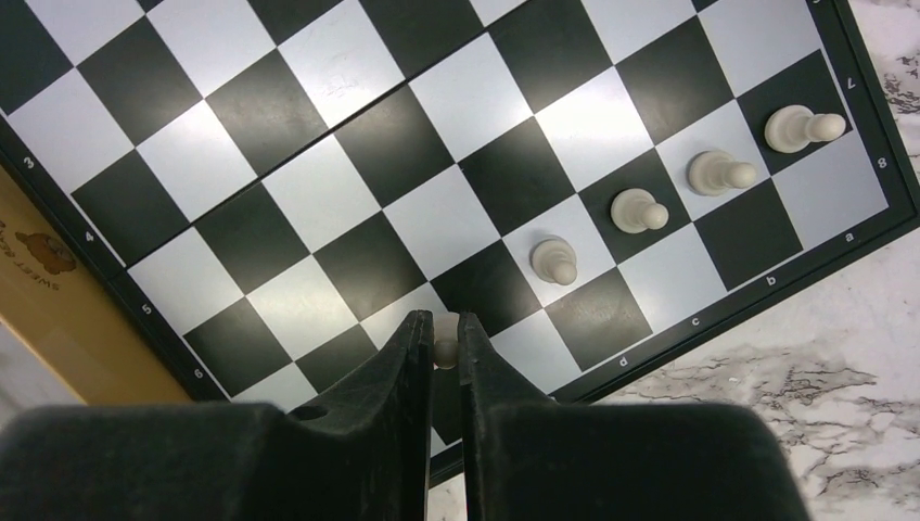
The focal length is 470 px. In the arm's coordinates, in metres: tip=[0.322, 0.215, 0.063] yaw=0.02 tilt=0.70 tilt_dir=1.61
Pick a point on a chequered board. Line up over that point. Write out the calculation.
Chequered board: pixel (320, 157)
Spot straight below the gripper: (450, 300)
Error right in the image ≈ -0.045 m
Error up in the image ≈ 0.053 m
Image right, in the arm's axes = (cos(yaw), sin(yaw)) = (cos(0.02), sin(0.02)) = (1.000, 0.020)
Image up, in the arm's axes = (-sin(yaw), cos(yaw)) = (-0.020, 1.000)
Move = error right · image right + error up · image up = -0.045 · (1.000, 0.020) + 0.053 · (-0.020, 1.000) = (-0.046, 0.052) m
Target = tip + move = (0.322, 0.215) + (-0.046, 0.052) = (0.276, 0.267) m
Distance to move = √((-0.046)² + 0.052²) = 0.069 m
Already lined up (within 0.02 m)? 0.069 ≥ 0.02, so no
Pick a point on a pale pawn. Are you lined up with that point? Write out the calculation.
Pale pawn: pixel (717, 174)
Spot straight below the gripper: (450, 300)
Error right in the image ≈ 0.091 m
Error up in the image ≈ 0.046 m
Image right, in the arm's axes = (cos(yaw), sin(yaw)) = (cos(0.02), sin(0.02)) = (1.000, 0.020)
Image up, in the arm's axes = (-sin(yaw), cos(yaw)) = (-0.020, 1.000)
Move = error right · image right + error up · image up = 0.091 · (1.000, 0.020) + 0.046 · (-0.020, 1.000) = (0.090, 0.048) m
Target = tip + move = (0.322, 0.215) + (0.090, 0.048) = (0.412, 0.263) m
Distance to move = √(0.090² + 0.048²) = 0.102 m
Lined up (within 0.02 m)? 0.102 ≥ 0.02, so no
